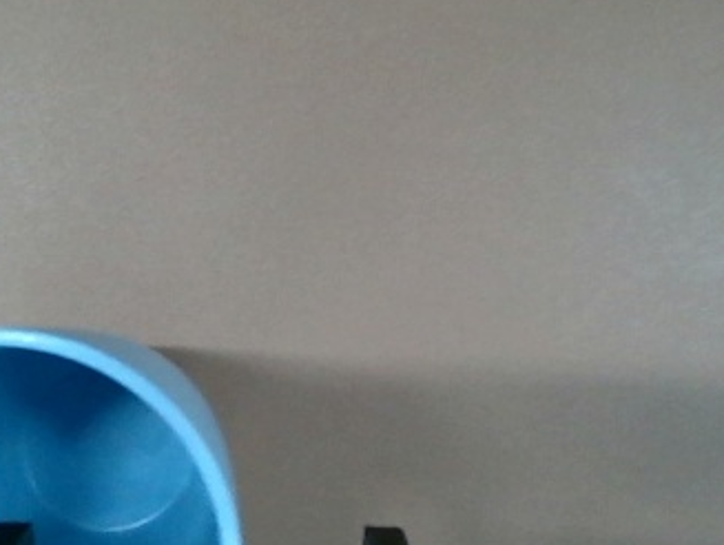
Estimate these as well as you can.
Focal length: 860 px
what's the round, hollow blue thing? it looks like a blue cup.
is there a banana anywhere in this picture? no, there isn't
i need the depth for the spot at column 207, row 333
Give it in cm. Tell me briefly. Its depth is about 23.7 cm.
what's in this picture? a blue cup sits on a plain greyish-beige surface, with a shadow beside it and small black tips at the bottom edge.
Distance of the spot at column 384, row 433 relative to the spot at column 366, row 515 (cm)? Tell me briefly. Approximately 2.3 cm.
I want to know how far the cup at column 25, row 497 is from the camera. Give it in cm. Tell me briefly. Around 21.7 cm.
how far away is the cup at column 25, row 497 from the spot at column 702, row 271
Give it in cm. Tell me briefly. They're about 19.6 cm apart.
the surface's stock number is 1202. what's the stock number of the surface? 1202
